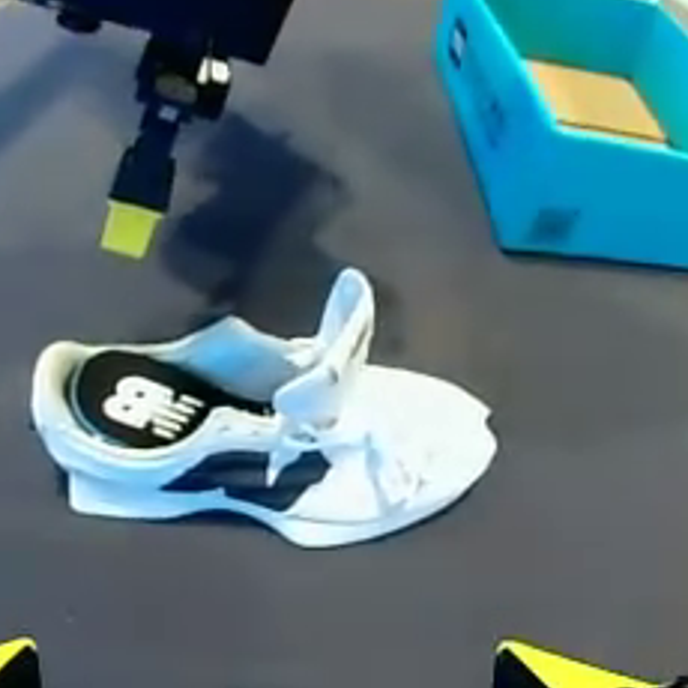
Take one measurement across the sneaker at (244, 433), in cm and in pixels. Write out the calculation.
Actual span ≈ 26.3 cm
Opposite edges: (64, 479), (447, 383)
Apparent span = √((447 − 64)² + (479 − 383)²) = 395 px
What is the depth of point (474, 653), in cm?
37.4
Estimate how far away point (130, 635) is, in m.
0.379
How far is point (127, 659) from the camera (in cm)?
37.2
